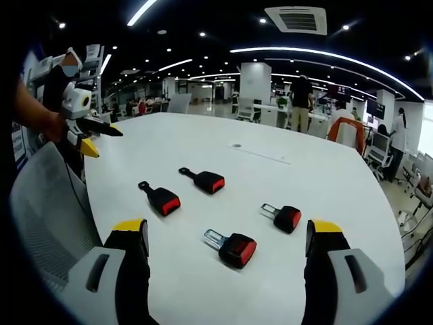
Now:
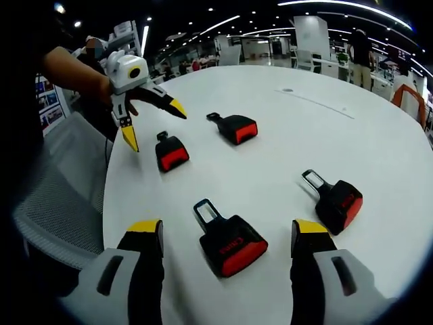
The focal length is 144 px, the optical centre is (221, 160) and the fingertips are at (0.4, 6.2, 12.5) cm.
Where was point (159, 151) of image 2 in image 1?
[156, 200]
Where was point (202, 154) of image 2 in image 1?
[187, 201]
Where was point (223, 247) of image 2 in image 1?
[236, 247]
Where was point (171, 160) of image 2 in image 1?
[169, 207]
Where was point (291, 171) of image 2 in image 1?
[253, 206]
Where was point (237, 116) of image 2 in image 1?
[208, 173]
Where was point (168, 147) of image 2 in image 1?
[164, 197]
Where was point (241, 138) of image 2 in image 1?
[215, 189]
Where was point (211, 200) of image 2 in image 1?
[213, 229]
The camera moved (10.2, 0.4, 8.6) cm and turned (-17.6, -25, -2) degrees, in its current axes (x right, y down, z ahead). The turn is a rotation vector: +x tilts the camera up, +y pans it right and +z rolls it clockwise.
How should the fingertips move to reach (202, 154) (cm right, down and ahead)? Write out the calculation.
Match in image 1: (187, 201)
Lens distortion: small
Without the rotation = (187, 201) rotated by (17.6, 25, 2) degrees = (251, 155)
Shift in x = 251 - 202 = 49 px
Pixels from centre = 251 - 221 = 30 px
Depth = (focal length · move right - pixels from centre · move ahead) / shift = (144 · 10.2 - 30 · 8.6) / 49 = (1468.8 - 258) / 49 = 1210.8 / 49 = 24.7 cm
Right of the camera ≈ -3.2 cm
Down from the camera ≈ -1.2 cm
From the fingertips = (right, down, depth) - fingertips = (-3.2, -1.2, 24.7) - (0.4, 6.2, 12.5) = (-3.6, -7.4, 12.2) cm
Between the fingers? no
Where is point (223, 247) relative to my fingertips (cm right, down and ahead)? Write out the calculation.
Match in image 1: (236, 247)
Lens distortion: significant, but it mostly cancels in the depth
Without the rotation = (236, 247) rotated by (17.6, 25, 2) degrees = (298, 203)
Shift in x = 298 - 223 = 75 px
Pixels from centre = 298 - 221 = 77 px
Depth = (focal length · move right - pixels from centre · move ahead) / shift = (144 · 10.2 - 77 · 8.6) / 75 = (1468.8 - 662.2) / 75 = 806.6 / 75 = 10.8 cm
Right of the camera ≈ 0.2 cm
Down from the camera ≈ 7.5 cm
From the fingertips = (right, down, depth) - fingertips = (0.2, 7.5, 10.8) - (0.4, 6.2, 12.5) = (-0.2, 1.3, -1.7) cm
Between the fingers? maybe
